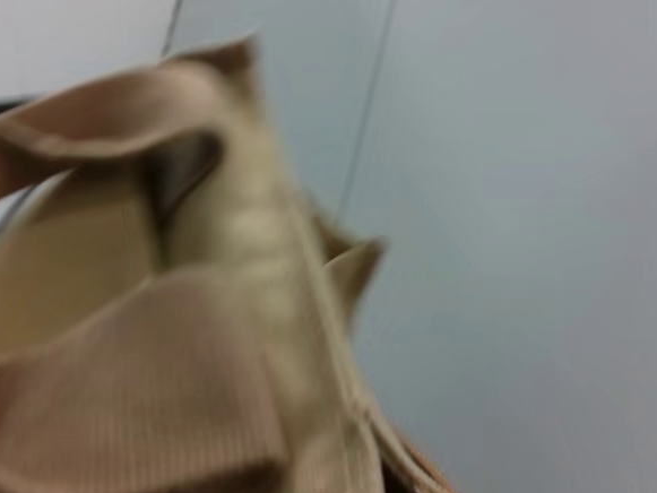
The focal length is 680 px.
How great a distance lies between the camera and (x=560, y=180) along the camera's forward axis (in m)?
0.566

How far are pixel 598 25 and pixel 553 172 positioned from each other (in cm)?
12.8

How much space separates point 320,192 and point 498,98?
20.7 cm

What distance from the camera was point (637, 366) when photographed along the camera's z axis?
0.510 metres

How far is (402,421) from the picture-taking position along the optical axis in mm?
604

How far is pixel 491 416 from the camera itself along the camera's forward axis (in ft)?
1.834

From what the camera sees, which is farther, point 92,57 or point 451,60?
point 92,57

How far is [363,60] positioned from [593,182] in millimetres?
292

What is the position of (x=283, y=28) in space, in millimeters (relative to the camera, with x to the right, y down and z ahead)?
(-54, -259, 823)

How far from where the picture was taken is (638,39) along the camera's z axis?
0.550 metres

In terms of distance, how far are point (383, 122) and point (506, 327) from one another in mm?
248

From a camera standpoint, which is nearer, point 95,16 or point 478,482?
point 478,482

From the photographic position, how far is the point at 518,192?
0.586 m

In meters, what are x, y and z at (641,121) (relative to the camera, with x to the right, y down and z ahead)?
(0.247, -0.098, 0.539)

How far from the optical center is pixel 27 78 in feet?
2.776

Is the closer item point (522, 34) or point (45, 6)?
point (522, 34)

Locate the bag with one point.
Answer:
(236, 321)

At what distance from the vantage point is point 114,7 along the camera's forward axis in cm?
91.3
